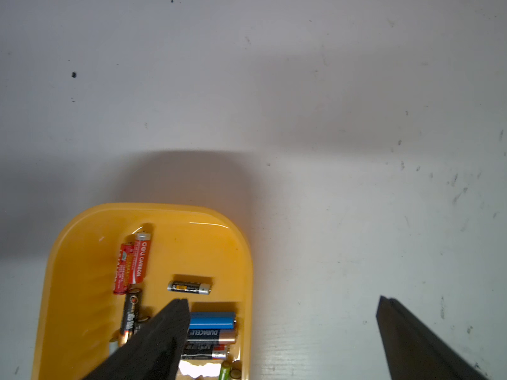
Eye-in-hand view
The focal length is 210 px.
Input: Would you say the dark blue battery at (203, 321) is less than 8 centimetres from the gripper's fingertips? True or false?
Output: false
Input: Would you say the black-gold battery at (182, 287) is less than 40 centimetres from the gripper's fingertips? True or false?
Output: true
